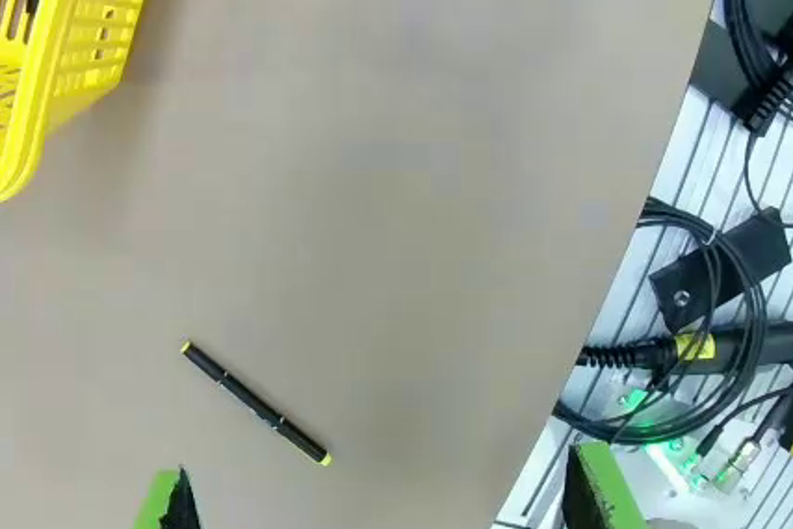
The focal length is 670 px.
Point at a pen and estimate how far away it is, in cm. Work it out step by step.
Location: (216, 372)
Opposite edges: (182, 346), (329, 463)
Span in pixels = sqrt((329 - 182)^2 + (463 - 346)^2) = 188 px
Physical span: about 13.5 cm
Distance from the camera = focal length * physical span / span in pixels = 670 * 13.5 / 188 = 48.1 cm
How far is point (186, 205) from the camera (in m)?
0.429
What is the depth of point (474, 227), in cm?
42.7
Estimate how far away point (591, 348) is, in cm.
59.1
